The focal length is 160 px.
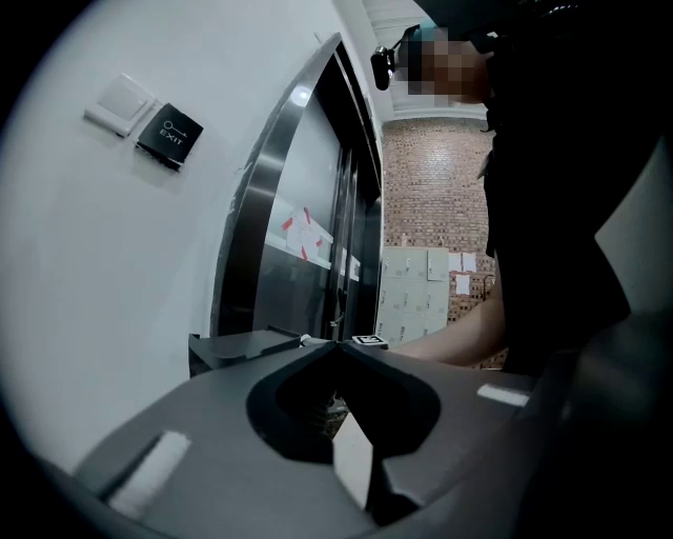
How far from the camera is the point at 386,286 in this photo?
1890 mm

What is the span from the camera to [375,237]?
1638mm
